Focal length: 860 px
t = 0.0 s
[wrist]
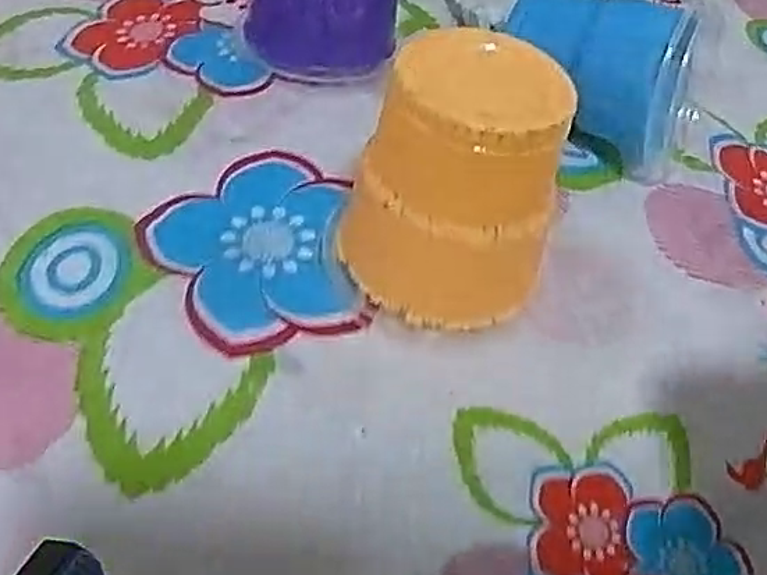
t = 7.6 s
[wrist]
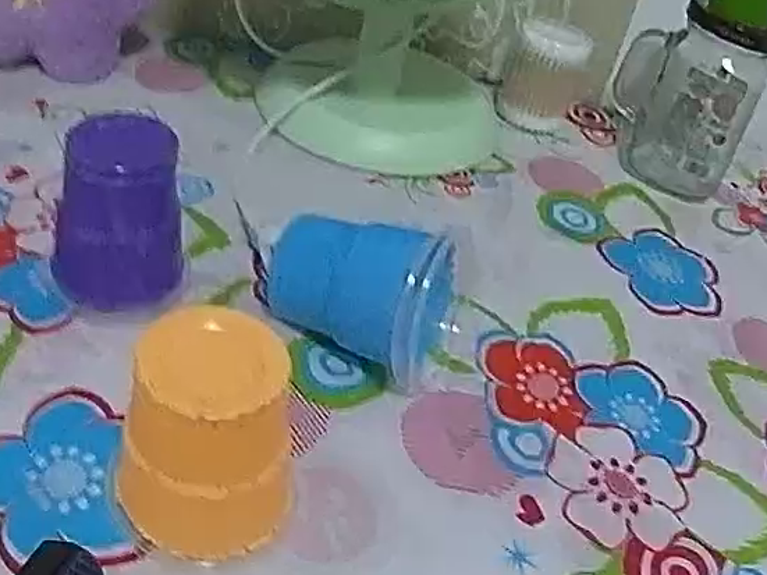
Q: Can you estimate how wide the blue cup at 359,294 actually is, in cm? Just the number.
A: 6.4
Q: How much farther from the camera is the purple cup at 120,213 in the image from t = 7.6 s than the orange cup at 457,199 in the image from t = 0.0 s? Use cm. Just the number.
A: 12.1
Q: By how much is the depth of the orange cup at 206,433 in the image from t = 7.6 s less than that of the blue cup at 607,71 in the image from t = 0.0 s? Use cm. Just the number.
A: 6.2
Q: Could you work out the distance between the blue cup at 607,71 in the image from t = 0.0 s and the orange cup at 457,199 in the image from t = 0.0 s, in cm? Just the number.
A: 12.3
